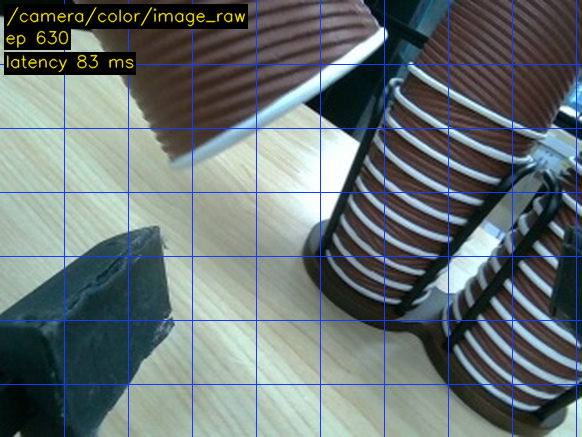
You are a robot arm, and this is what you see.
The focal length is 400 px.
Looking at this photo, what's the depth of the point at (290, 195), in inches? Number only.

13.7

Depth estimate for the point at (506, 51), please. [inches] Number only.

7.0

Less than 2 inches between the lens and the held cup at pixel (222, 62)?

No.

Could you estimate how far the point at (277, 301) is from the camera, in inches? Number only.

9.3

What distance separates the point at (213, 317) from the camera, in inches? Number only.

8.2

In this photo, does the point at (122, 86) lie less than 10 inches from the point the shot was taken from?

No.

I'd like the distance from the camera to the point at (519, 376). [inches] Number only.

8.4

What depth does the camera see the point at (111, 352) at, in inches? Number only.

2.7

